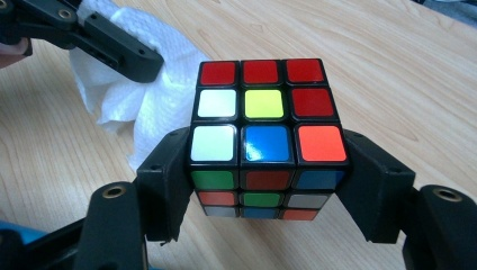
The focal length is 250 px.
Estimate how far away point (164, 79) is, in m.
0.13
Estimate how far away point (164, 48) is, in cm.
13.1
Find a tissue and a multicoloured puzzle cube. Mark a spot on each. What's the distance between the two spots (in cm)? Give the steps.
Tissue: pixel (154, 104), depth ~ 14.1 cm
Multicoloured puzzle cube: pixel (269, 162), depth ~ 7.1 cm
Gap in the image plane ~ 6.3 cm
Depth gap = 14.1 - 7.1 = 7.0 cm
Total distance = sqrt(gap in the image plane**2 + depth gap**2) = sqrt(6.3**2 + 7.0**2) = 9.4 cm
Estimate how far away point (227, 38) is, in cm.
27.7
